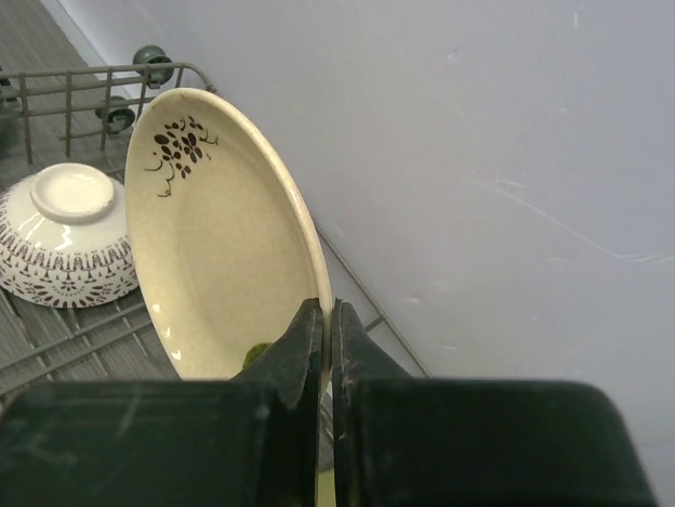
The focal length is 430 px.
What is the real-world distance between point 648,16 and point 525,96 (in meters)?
0.054

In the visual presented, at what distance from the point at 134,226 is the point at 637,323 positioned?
0.864ft

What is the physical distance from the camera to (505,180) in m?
0.234

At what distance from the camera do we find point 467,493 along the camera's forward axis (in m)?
0.029

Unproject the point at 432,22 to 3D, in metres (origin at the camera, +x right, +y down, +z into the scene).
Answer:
(0.051, -0.124, 0.228)

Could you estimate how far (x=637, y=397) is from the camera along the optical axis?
0.228m

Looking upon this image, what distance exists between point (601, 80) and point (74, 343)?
34.8 cm

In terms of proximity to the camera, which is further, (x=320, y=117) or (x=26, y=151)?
(x=26, y=151)

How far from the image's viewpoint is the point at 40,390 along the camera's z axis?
0.111 ft

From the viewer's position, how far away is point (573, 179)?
0.212m

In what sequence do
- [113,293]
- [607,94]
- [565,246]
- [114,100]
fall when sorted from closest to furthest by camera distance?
1. [607,94]
2. [565,246]
3. [113,293]
4. [114,100]

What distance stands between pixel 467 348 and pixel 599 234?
4.50 inches

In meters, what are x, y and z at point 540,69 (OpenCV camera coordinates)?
(0.097, -0.088, 0.204)

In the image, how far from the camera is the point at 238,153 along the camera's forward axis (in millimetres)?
168

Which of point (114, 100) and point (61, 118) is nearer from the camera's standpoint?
point (114, 100)

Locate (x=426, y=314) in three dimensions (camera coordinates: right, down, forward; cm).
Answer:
(6.3, 4.3, 30.1)

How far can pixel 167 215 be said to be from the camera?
0.697 feet

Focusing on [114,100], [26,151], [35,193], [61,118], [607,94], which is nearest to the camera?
[607,94]

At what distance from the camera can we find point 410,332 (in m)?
0.316

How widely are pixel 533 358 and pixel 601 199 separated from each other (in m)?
0.105

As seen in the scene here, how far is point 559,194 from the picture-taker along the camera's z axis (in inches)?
8.59

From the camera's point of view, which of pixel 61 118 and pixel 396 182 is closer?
pixel 396 182

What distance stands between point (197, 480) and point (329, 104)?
287mm
